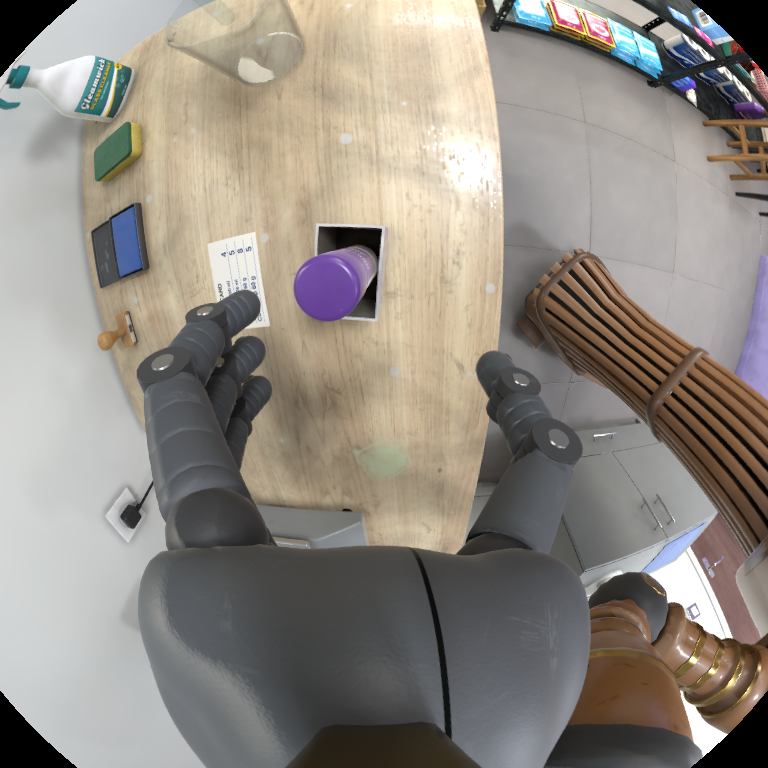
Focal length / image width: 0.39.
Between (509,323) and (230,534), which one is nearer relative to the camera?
(230,534)

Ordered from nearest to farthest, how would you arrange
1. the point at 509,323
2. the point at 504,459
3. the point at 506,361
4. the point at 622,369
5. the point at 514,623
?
1. the point at 514,623
2. the point at 506,361
3. the point at 622,369
4. the point at 509,323
5. the point at 504,459

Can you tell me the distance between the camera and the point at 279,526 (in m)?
0.49

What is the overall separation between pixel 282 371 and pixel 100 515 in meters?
0.47

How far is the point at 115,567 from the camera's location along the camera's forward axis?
325mm

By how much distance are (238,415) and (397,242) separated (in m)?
0.28

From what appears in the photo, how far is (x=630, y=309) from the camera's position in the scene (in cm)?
67.5

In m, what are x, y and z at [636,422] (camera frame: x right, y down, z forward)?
(1.604, 0.245, 1.390)

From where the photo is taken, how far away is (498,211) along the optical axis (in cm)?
28.8

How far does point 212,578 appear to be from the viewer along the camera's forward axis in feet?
0.09

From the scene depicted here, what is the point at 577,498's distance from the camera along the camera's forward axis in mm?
977

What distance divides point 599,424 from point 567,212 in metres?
1.19

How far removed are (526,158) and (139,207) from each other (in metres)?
1.26

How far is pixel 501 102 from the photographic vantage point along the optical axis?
729mm

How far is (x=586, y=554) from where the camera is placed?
75.0cm

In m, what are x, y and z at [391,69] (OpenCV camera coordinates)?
(0.009, -0.367, 0.205)

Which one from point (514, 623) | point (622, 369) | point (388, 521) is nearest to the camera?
point (514, 623)

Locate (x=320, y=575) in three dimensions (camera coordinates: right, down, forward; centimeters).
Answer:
(-0.8, 2.4, 3.1)

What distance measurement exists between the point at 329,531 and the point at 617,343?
0.90m

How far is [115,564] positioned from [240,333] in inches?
21.08

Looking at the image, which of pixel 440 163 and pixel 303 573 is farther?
pixel 440 163

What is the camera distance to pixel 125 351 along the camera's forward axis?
397 millimetres

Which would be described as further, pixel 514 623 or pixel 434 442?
pixel 434 442
